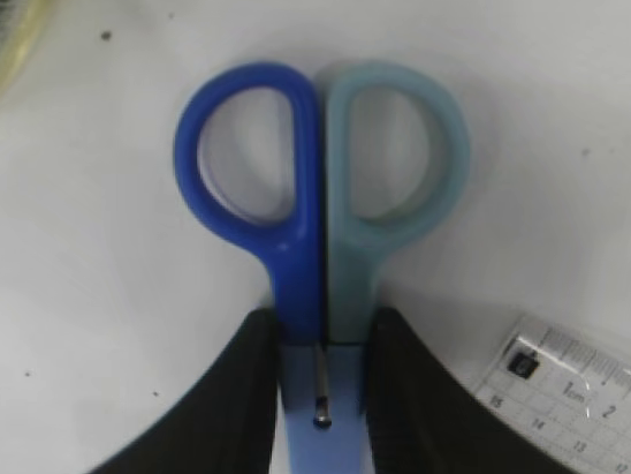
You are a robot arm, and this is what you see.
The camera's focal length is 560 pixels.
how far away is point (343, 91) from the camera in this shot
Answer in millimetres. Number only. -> 96
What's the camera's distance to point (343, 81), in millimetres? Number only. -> 96
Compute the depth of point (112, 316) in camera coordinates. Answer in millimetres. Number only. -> 125
